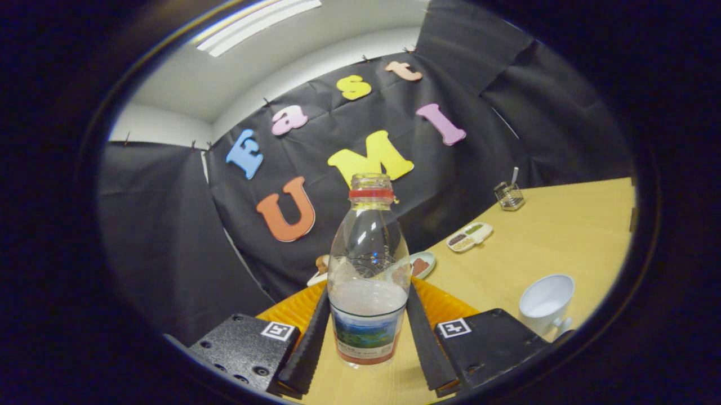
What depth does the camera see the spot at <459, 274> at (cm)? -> around 39.0 cm
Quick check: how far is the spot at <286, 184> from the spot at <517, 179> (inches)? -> around 49.6 in
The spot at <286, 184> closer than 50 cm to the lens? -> no
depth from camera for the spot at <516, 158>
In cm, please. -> around 75.9 cm
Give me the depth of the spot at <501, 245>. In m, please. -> around 0.388 m
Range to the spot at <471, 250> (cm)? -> around 47.3 cm
